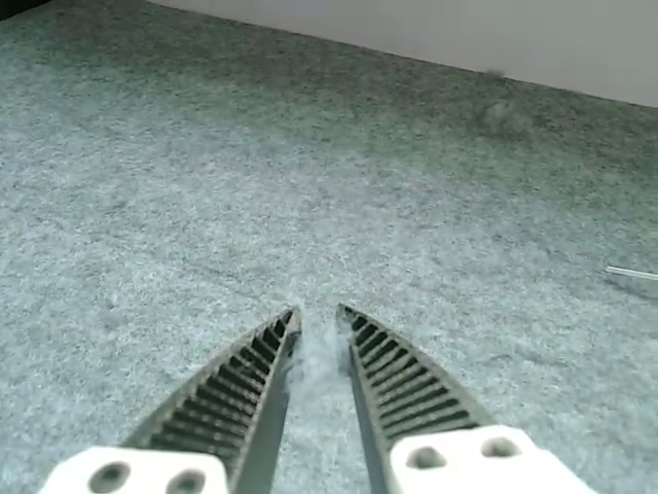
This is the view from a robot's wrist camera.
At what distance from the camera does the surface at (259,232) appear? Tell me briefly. About 0.272 meters from the camera.
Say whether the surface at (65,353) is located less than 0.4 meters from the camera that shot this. Yes.
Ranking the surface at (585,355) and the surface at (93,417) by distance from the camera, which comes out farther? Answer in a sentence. The surface at (585,355) is deeper.
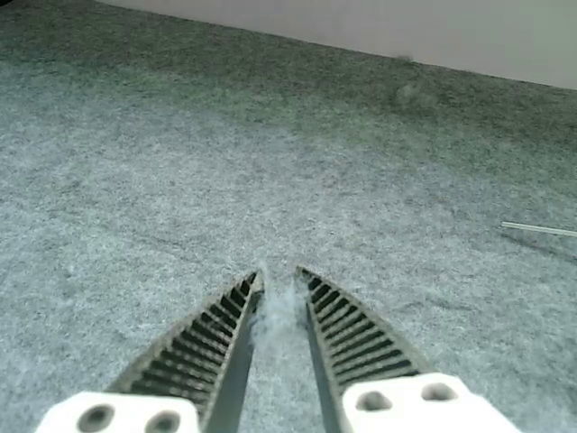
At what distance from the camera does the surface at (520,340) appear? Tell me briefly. About 0.215 meters from the camera.
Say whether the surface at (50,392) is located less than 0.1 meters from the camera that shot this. No.
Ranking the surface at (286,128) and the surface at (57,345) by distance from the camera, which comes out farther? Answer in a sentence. The surface at (286,128) is deeper.
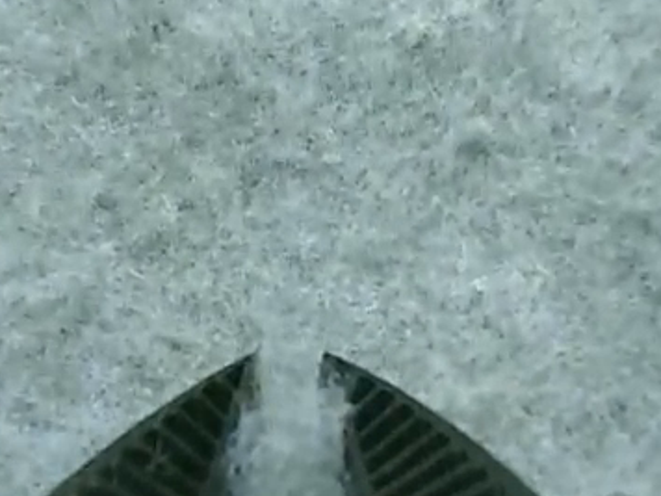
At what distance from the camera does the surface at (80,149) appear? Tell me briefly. About 0.136 meters from the camera.
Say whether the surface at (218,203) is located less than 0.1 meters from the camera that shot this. No.
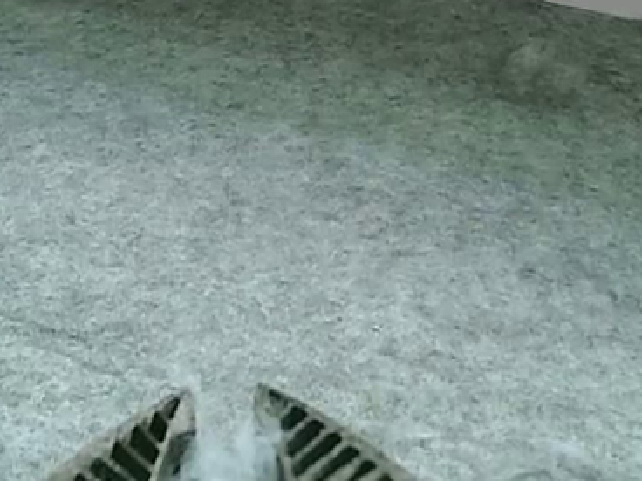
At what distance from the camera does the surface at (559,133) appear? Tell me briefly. About 0.351 meters from the camera.
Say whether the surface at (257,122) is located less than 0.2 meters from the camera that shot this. No.
